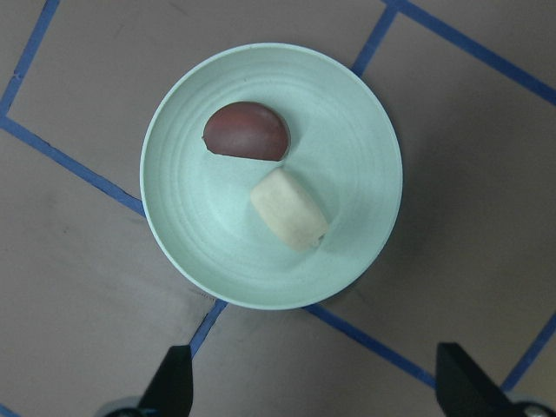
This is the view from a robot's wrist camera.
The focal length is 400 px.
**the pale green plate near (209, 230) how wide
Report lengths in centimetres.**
20

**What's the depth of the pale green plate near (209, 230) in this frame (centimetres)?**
33

